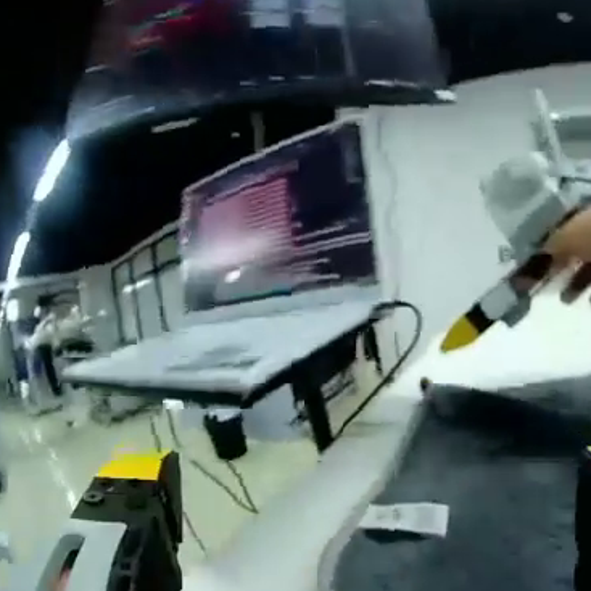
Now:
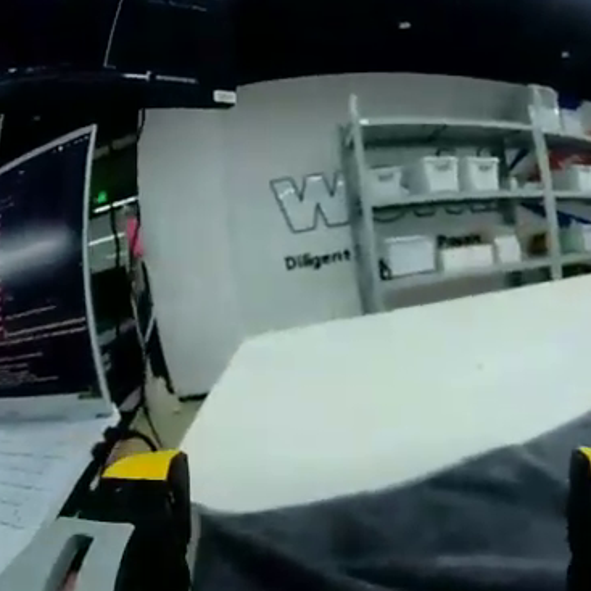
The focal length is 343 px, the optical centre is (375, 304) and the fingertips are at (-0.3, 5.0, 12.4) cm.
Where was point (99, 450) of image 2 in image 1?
[375, 308]
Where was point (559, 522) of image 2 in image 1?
out of view
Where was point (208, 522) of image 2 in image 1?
[442, 389]
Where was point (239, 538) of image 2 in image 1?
[466, 394]
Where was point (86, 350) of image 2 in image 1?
[368, 253]
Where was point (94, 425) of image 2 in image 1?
[368, 302]
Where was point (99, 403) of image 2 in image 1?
[374, 289]
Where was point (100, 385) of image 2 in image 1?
[378, 276]
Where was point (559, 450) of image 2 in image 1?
out of view
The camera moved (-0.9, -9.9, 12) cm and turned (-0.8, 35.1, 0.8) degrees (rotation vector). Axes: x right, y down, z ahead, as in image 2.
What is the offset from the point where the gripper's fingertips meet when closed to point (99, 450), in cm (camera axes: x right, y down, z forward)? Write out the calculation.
Same point in image 1: (375, 308)
Lens distortion: too large to triangulate
Depth by eye ≈ 16.4 cm
Right of the camera ≈ -19.2 cm
Down from the camera ≈ 10.1 cm
Offset = (right, down, depth) - fingertips = (-19.2, 10.1, 16.4) - (-0.3, 5.0, 12.4) = (-18.9, 5.1, 4.0) cm
Between the fingers? no
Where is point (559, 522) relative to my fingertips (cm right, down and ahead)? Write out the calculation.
Same point in image 1: out of view, so can't triangulate
Depth by eye ≈ 19.9 cm
Right of the camera ≈ 14.4 cm
Down from the camera ≈ 17.1 cm
Offset = (right, down, depth) - fingertips = (14.4, 17.1, 19.9) - (-0.3, 5.0, 12.4) = (14.7, 12.1, 7.5) cm
Between the fingers? no
